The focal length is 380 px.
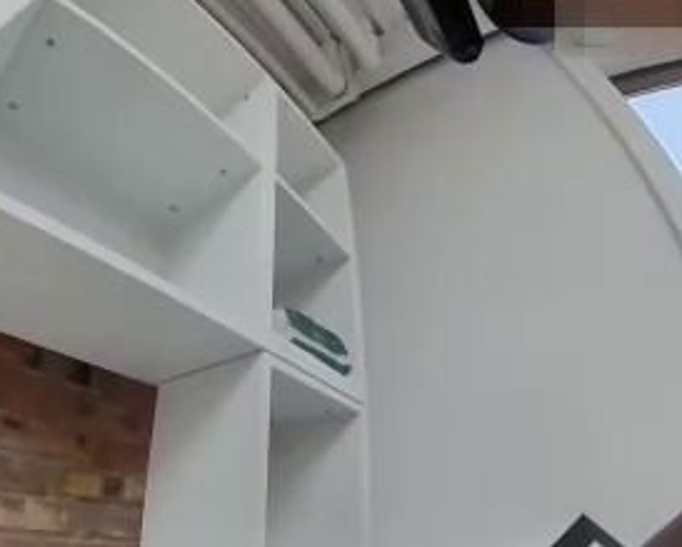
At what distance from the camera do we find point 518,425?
0.811 meters

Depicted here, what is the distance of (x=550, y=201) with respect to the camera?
1.090 metres

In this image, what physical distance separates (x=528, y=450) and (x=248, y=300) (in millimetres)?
705

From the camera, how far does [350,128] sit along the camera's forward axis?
171.9 centimetres

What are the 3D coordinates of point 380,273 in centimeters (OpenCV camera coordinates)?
(12.5, -0.2, 122.6)

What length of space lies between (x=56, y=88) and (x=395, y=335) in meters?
0.954

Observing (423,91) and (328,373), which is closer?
(328,373)

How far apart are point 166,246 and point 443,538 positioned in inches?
34.59

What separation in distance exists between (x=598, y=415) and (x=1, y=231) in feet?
3.418

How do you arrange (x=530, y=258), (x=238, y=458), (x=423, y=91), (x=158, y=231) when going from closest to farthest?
(x=238, y=458) → (x=158, y=231) → (x=530, y=258) → (x=423, y=91)

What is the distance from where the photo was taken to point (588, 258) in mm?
953

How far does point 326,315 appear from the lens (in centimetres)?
79.6

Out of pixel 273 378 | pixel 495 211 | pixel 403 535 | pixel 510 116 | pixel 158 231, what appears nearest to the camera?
pixel 273 378

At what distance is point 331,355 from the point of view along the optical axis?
2.063 ft

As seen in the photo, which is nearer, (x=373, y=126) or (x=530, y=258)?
(x=530, y=258)

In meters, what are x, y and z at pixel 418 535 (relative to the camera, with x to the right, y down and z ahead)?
(0.214, 0.594, 0.756)

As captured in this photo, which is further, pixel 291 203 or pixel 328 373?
pixel 291 203

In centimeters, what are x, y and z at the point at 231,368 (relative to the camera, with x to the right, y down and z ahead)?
(-14.3, 12.2, 47.2)

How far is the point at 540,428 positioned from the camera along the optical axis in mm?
788

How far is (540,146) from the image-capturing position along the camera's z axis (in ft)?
3.955

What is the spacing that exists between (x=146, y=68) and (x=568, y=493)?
1064mm

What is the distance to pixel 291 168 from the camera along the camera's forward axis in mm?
1020

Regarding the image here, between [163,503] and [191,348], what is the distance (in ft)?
0.748
